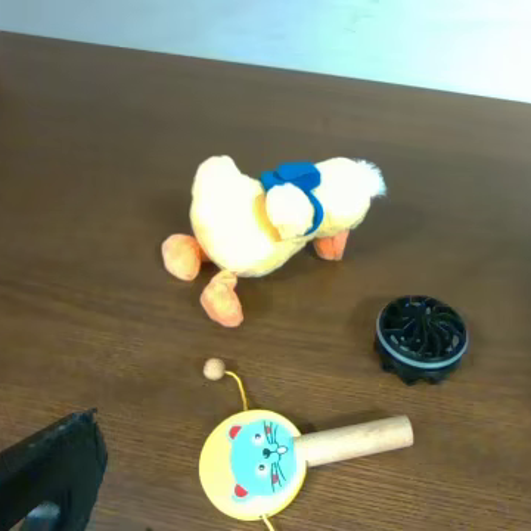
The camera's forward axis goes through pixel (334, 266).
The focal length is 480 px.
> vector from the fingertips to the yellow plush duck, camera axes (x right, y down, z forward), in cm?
[-4.3, -6.1, 18.5]
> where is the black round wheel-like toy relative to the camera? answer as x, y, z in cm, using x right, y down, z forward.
[4.9, 4.0, 26.7]
